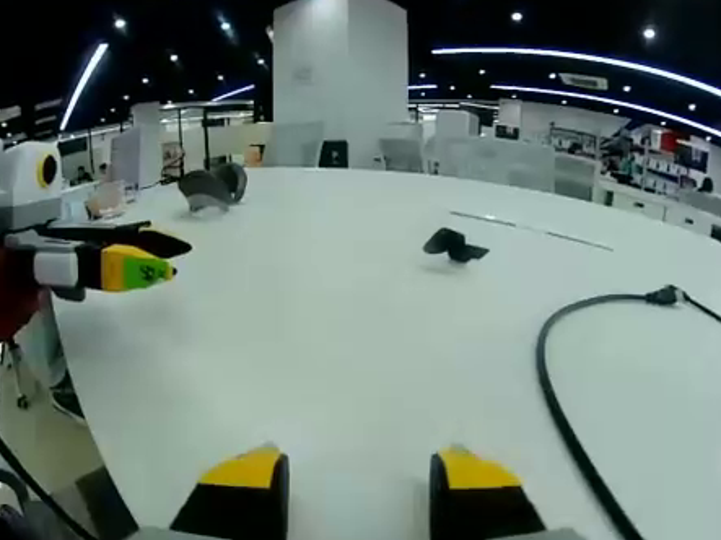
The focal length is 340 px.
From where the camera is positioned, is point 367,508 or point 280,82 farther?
point 280,82

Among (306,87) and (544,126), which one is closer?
(306,87)

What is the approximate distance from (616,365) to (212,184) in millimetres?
637

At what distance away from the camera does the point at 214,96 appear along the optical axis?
5.815 m

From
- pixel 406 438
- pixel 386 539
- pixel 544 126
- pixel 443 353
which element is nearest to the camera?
pixel 386 539

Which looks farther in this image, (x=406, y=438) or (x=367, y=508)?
(x=406, y=438)

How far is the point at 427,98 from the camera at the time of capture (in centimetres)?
588.3

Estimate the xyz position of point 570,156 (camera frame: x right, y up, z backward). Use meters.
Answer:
(1.355, 0.753, -1.847)

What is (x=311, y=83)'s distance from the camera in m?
2.977

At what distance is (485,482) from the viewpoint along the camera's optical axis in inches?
3.32

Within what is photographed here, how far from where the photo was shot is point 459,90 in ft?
18.798

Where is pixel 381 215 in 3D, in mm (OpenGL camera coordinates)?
(36, 92, -576)

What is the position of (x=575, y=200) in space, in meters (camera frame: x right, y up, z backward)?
(0.668, 0.225, -0.909)

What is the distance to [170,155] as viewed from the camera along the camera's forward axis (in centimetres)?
652.8

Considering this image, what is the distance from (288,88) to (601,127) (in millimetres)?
5690

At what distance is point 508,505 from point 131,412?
0.179 meters

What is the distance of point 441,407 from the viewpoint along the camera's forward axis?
159 mm

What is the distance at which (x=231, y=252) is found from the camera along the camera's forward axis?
38.9cm

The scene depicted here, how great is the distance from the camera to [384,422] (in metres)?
0.152

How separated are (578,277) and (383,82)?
3.411m

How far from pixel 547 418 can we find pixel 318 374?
0.418ft

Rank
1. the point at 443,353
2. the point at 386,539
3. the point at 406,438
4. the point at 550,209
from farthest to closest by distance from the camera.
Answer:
the point at 550,209, the point at 443,353, the point at 406,438, the point at 386,539

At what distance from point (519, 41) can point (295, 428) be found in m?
5.764
